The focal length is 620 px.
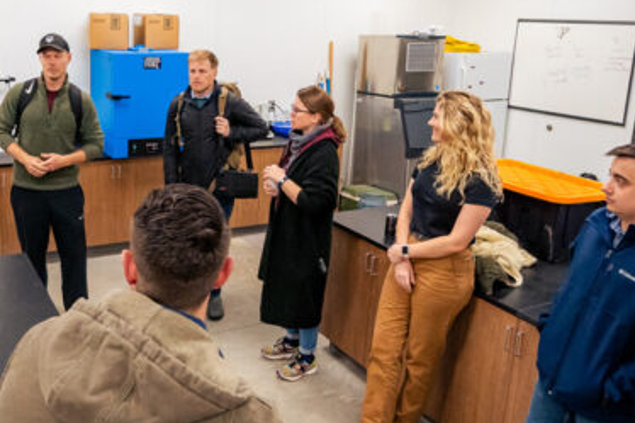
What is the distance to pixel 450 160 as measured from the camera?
258 cm

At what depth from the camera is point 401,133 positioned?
595 cm

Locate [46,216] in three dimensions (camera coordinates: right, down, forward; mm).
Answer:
(-1588, 26, 3402)

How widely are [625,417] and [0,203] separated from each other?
390 cm

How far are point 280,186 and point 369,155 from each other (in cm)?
336

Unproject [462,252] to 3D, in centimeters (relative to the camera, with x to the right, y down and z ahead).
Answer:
(56, 15, 268)

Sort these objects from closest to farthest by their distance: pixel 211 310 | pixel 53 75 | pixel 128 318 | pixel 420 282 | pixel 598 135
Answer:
1. pixel 128 318
2. pixel 420 282
3. pixel 53 75
4. pixel 211 310
5. pixel 598 135

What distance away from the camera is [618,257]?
2090mm

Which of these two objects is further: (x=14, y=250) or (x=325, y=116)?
(x=14, y=250)

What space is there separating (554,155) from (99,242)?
14.0 feet

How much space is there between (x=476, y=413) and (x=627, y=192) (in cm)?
133

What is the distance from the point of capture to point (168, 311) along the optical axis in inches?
39.3

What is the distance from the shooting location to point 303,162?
10.1 ft

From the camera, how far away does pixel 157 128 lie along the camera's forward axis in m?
4.71

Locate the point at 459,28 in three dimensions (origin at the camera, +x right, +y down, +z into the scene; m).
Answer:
(1.49, -2.05, 7.02)

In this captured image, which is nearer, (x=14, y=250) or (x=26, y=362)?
(x=26, y=362)

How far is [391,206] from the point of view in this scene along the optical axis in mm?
3920

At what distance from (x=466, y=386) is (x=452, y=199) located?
0.90 meters

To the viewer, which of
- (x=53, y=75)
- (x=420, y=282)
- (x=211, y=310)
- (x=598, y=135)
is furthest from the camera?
(x=598, y=135)

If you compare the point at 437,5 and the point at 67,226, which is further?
the point at 437,5

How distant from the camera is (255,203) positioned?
555 cm

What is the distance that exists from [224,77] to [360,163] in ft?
5.62

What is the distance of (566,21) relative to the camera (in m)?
6.00
